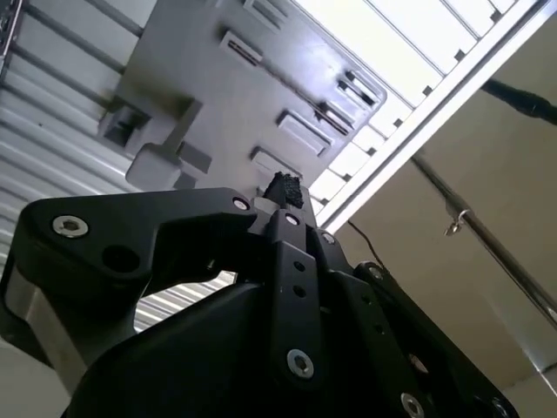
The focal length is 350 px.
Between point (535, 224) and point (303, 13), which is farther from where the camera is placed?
point (535, 224)

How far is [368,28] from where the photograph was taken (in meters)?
0.308

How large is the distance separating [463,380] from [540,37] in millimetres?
1335

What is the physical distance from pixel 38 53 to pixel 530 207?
1.674 m

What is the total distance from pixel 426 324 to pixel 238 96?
284 mm

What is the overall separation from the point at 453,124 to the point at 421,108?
971 millimetres

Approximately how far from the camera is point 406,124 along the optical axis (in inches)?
14.17

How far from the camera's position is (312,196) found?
15.96 inches

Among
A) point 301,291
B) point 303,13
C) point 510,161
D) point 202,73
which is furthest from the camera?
point 510,161

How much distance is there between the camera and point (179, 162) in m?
0.229

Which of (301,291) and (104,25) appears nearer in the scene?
(301,291)

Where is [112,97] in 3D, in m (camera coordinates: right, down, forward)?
(-0.159, -0.107, 0.330)

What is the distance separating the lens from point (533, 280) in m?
0.393

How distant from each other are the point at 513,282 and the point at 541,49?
3.634 feet

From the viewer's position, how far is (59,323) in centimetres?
6.4

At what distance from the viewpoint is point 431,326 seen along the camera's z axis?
3.78 inches

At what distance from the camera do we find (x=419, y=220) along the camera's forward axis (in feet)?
4.678

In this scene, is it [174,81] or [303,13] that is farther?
[174,81]

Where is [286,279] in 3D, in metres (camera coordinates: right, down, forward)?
(0.002, 0.017, 0.085)

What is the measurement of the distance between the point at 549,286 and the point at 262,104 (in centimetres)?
197.0

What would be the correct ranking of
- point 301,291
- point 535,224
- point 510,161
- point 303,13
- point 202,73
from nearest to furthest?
point 301,291 < point 303,13 < point 202,73 < point 510,161 < point 535,224

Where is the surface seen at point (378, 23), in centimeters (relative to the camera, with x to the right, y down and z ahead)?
(9.0, -16.6, 30.6)

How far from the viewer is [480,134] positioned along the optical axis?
121.0cm
